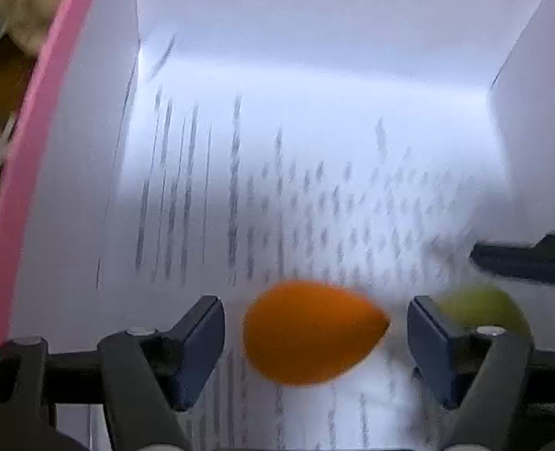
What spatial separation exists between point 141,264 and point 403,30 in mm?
164

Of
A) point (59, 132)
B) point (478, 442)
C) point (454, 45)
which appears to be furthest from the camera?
point (454, 45)

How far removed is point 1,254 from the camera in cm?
10.5

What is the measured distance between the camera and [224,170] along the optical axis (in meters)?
0.238

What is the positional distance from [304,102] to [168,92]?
0.069 m

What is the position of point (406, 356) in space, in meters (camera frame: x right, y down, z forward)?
(0.052, 0.055, 0.207)

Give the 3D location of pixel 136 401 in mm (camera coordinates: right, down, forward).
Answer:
(-23, 28, 79)

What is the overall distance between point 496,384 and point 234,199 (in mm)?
167

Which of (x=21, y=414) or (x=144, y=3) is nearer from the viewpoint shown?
(x=21, y=414)

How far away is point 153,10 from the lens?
227 millimetres

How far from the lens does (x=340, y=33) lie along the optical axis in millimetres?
241

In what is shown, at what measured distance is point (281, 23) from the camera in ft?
0.779

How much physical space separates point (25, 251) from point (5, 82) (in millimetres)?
1112

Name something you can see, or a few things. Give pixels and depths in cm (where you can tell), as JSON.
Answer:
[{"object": "green sponge", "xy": [488, 307]}, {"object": "orange egg-shaped sponge", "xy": [316, 335]}, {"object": "printed paper", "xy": [306, 188], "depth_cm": 23.9}]

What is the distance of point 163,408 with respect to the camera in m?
0.078

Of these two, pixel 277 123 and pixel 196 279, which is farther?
pixel 277 123

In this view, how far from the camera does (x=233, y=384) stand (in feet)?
0.644

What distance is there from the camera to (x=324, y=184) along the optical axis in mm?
241
